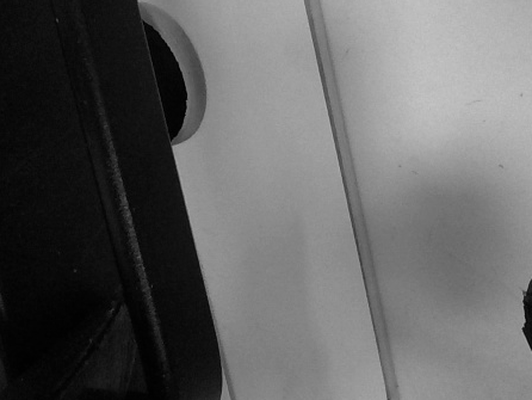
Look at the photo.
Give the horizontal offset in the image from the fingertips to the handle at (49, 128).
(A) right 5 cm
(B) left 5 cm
(B)
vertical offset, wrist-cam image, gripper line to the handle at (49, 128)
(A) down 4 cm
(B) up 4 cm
(B)
